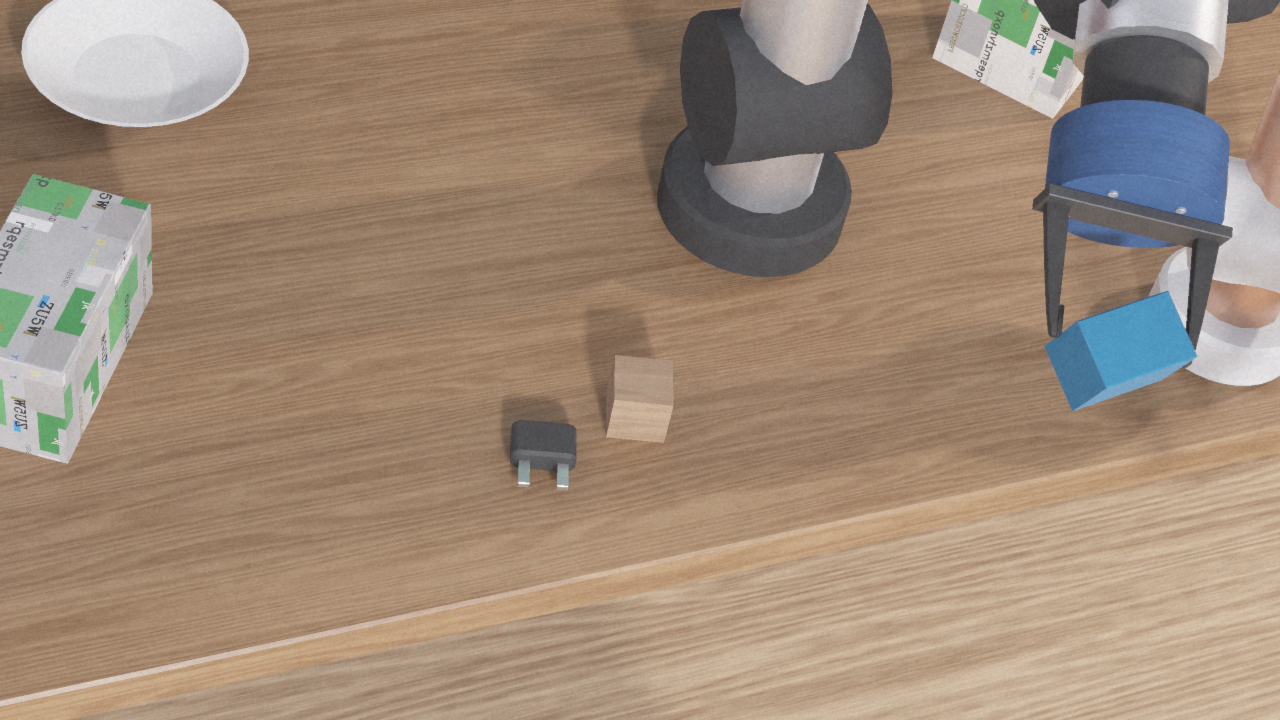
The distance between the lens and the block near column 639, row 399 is 1.27 m.
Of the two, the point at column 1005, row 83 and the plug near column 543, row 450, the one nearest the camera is the plug near column 543, row 450.
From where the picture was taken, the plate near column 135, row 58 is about 1.44 m away.
